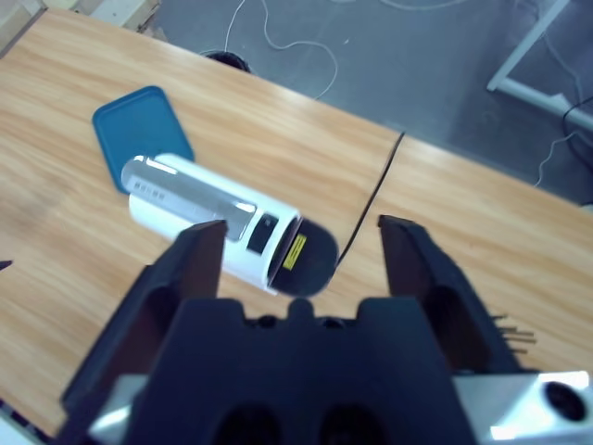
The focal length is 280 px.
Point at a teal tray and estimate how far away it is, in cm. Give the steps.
Location: (140, 125)
Endpoints: (103, 155), (177, 118)
Apparent size = sqrt((177 - 103)^2 + (155 - 118)^2) = 83 px
Real size: about 17.2 cm
Distance from the camera = focal length * real size / apparent size = 280 * 17.2 / 83 = 58.0 cm
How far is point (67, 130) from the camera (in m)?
0.60
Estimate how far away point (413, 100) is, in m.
1.50
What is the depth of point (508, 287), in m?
0.51
